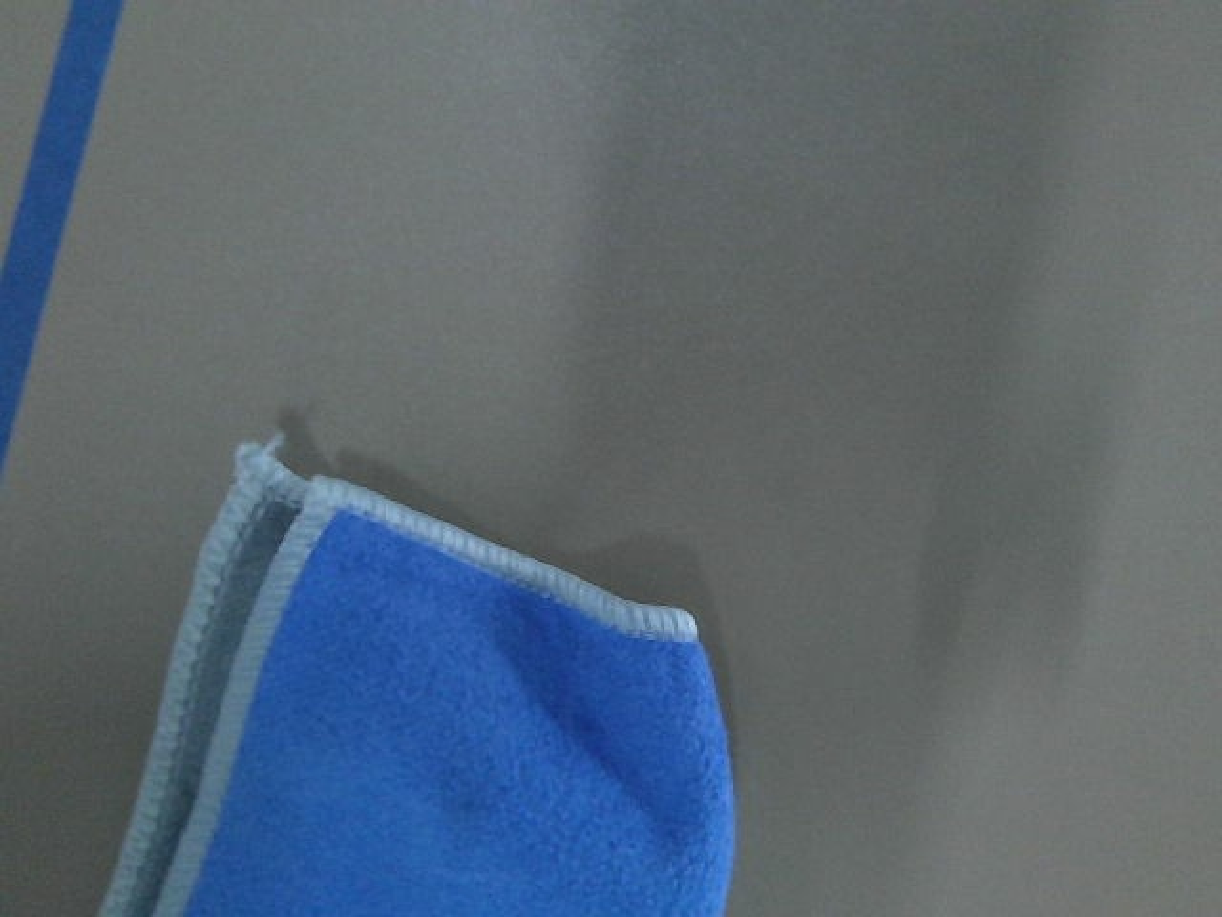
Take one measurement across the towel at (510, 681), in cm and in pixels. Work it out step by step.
Real span ≈ 11.0 cm
Edge pixels: (167, 681), (713, 681)
Apparent span = 713 - 167 = 546 px
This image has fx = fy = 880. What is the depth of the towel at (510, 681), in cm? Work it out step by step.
Depth = focal length * real span / apparent span = 880 * 11.0 / 546 = 17.7 cm
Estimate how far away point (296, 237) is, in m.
0.186
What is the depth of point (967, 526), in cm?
19.9
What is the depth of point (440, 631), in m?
0.178
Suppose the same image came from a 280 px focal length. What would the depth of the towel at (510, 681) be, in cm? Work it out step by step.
Depth = focal length * real span / apparent span = 280 * 11.0 / 546 = 5.6 cm
